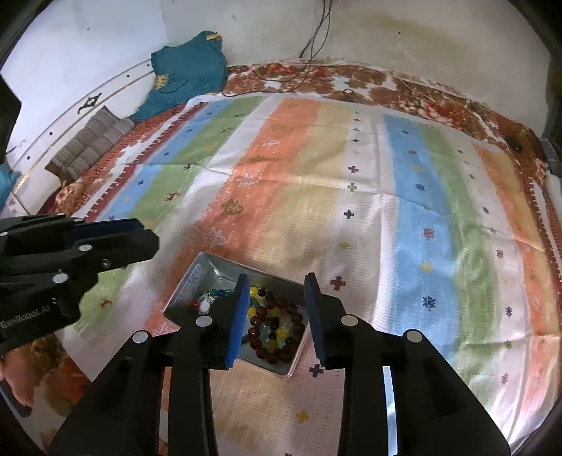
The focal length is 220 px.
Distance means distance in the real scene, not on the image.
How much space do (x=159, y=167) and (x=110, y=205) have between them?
6.06 inches

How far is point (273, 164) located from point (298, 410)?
40.5cm

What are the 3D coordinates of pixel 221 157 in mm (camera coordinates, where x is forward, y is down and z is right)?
(440, -156, -129)

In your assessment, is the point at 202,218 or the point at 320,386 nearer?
the point at 320,386

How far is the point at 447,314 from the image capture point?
0.213 meters

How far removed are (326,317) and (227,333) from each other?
41 millimetres

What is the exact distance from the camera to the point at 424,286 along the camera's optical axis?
245mm

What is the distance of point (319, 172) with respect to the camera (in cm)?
38.5

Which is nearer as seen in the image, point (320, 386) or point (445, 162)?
point (320, 386)

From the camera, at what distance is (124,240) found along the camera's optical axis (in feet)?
0.305

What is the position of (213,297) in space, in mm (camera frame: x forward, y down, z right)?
(256, 86, -86)

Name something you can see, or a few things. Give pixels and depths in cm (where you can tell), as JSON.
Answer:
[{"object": "dark red bead bracelet", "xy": [281, 316]}, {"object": "metal tin", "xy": [210, 268], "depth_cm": 25.3}, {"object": "striped mat", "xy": [404, 210], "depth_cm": 31.4}]

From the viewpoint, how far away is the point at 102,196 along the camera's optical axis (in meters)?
0.418

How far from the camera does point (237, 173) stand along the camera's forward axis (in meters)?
0.405

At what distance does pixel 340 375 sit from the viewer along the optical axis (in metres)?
0.186

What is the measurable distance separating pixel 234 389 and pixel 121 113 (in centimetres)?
113.8

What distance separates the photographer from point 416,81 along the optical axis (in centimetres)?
60.3

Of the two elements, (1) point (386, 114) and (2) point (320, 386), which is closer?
(2) point (320, 386)
